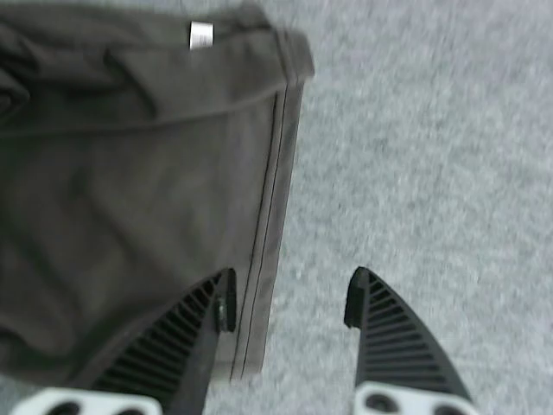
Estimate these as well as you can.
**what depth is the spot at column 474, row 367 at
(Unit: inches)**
10.6 inches

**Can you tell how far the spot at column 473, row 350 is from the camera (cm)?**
27.0 centimetres

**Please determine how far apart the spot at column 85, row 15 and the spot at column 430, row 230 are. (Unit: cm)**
28.1 centimetres

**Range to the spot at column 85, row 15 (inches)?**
10.5 inches

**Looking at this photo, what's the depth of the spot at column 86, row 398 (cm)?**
7.3 centimetres

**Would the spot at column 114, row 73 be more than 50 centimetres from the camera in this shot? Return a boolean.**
false

